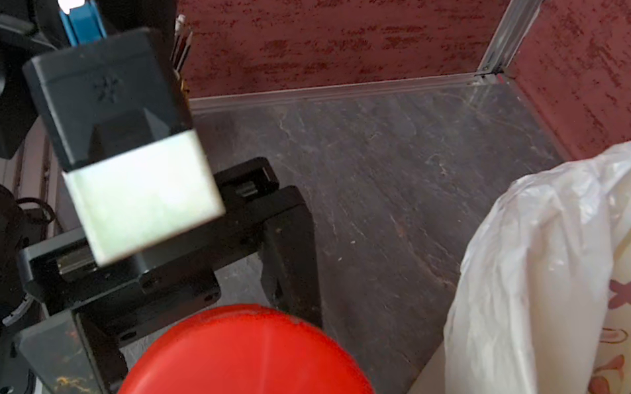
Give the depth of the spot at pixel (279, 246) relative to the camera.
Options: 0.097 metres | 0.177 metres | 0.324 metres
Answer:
0.177 metres
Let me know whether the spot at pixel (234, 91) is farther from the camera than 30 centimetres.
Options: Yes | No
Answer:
Yes
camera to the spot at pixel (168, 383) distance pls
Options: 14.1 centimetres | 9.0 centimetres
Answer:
9.0 centimetres
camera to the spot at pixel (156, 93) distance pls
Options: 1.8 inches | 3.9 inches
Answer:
3.9 inches
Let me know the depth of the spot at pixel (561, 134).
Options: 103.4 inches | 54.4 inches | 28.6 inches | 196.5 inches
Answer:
28.6 inches
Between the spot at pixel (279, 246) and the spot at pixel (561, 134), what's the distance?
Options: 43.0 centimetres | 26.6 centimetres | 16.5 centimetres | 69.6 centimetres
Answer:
69.6 centimetres
